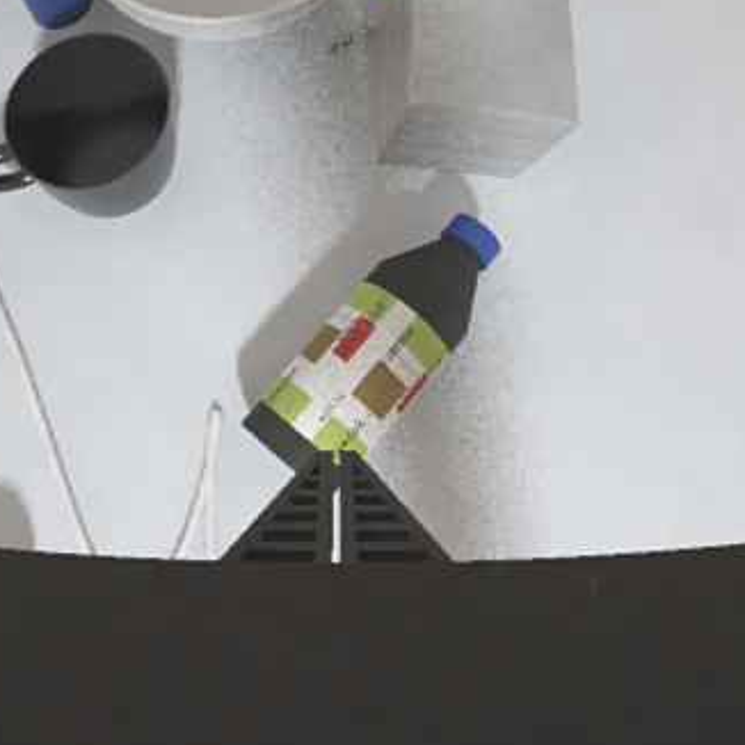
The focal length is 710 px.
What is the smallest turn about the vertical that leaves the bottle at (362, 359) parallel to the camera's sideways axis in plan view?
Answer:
49°
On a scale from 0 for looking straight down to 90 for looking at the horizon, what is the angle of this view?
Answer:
10°
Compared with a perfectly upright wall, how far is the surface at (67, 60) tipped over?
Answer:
1°
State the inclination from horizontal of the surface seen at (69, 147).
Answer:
0°
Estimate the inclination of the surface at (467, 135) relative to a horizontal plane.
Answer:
90°
